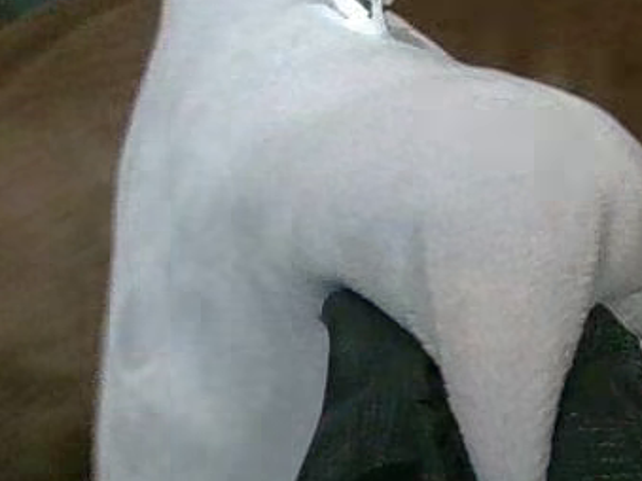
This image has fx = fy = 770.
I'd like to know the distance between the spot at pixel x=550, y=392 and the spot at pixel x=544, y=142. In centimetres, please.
About 2.6 cm, straight-line.

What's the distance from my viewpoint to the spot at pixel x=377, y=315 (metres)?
Maybe 0.074 m.

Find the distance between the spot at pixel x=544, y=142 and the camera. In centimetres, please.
Estimated at 7.5 cm.

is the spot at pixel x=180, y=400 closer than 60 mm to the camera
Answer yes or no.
no

